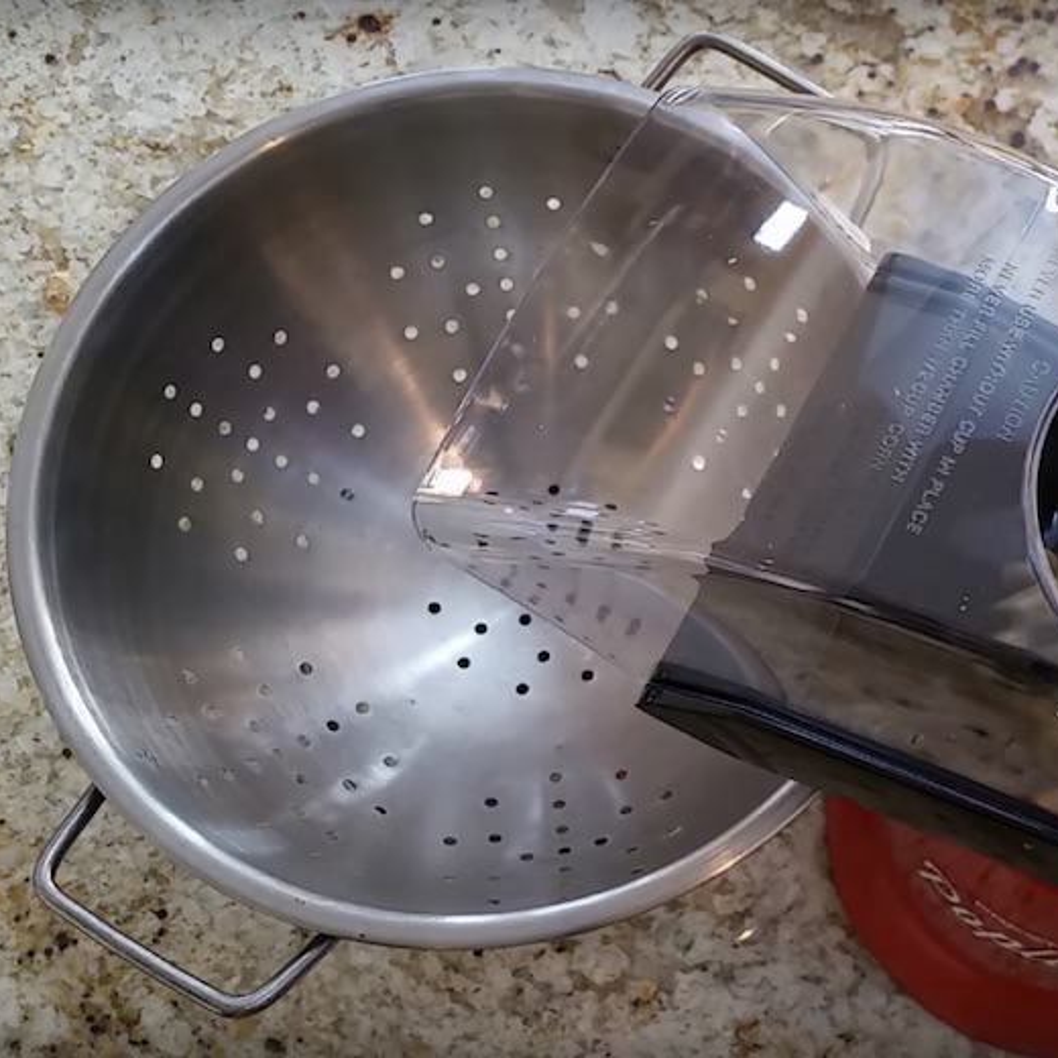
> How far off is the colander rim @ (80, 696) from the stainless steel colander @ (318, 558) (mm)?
120 mm
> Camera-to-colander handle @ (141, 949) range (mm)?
662 mm
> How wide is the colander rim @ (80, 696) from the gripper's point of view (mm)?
252 mm
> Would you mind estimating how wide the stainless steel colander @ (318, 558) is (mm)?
269 mm
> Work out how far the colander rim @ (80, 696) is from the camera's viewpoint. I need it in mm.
662 mm
